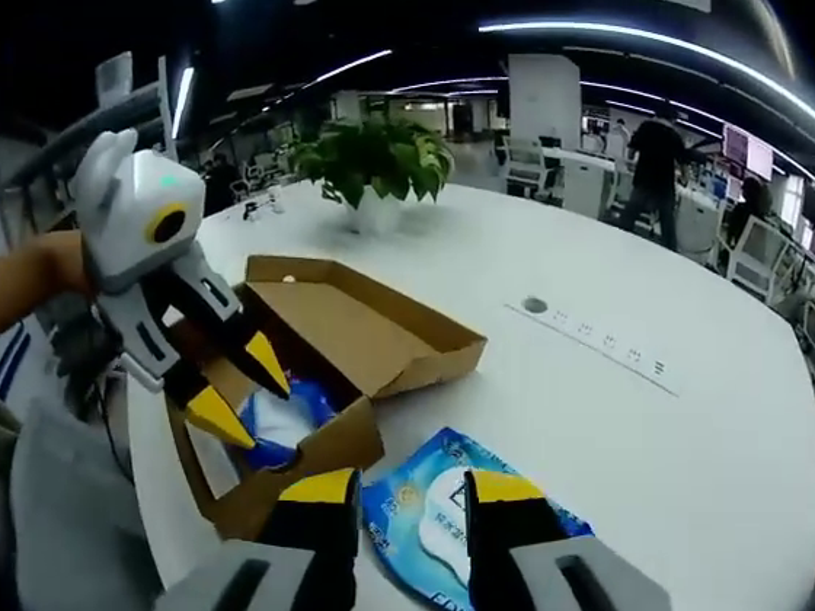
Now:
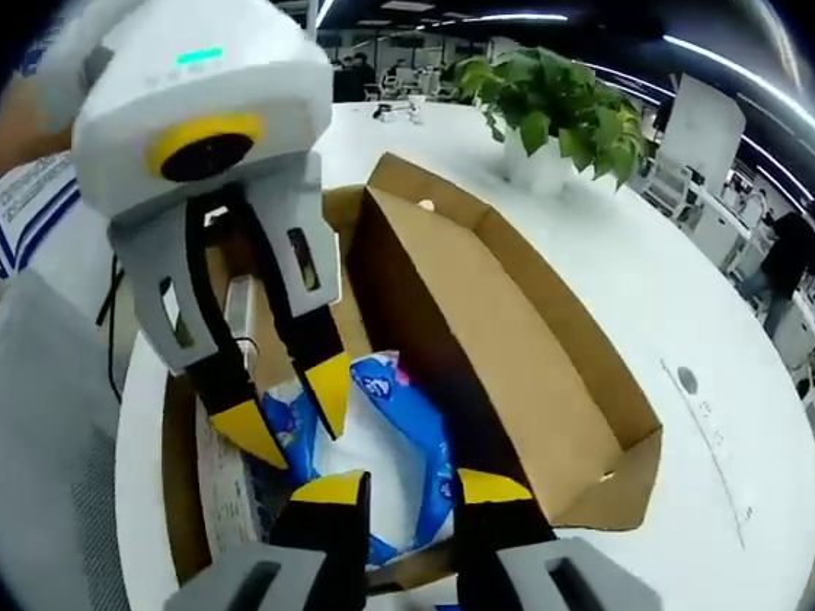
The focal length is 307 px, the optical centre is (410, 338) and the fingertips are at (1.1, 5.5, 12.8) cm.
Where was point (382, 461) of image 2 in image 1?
[299, 425]
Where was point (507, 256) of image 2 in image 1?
[353, 289]
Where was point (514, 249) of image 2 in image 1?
[355, 282]
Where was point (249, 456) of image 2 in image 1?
[225, 439]
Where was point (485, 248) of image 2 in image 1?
[337, 290]
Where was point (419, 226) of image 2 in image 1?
[287, 296]
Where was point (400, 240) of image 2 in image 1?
[271, 307]
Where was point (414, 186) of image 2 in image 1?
[275, 271]
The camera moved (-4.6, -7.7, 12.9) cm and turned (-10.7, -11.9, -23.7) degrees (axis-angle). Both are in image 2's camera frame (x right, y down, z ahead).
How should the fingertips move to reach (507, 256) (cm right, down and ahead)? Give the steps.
In image 1: (353, 289)
Lens distortion: too large to triangulate
Depth by eye ≈ 31.2 cm
Right of the camera ≈ 10.5 cm
Down from the camera ≈ -8.8 cm
From the fingertips = (right, down, depth) - fingertips = (10.5, -8.8, 31.2) - (1.1, 5.5, 12.8) = (9.4, -14.3, 18.4) cm
Between the fingers? no
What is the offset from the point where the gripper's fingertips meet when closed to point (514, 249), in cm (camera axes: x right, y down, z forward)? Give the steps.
In image 1: (355, 282)
Lens distortion: too large to triangulate
Depth by eye ≈ 30.6 cm
Right of the camera ≈ 11.2 cm
Down from the camera ≈ -9.5 cm
From the fingertips = (right, down, depth) - fingertips = (11.2, -9.5, 30.6) - (1.1, 5.5, 12.8) = (10.1, -15.0, 17.8) cm
Between the fingers? no
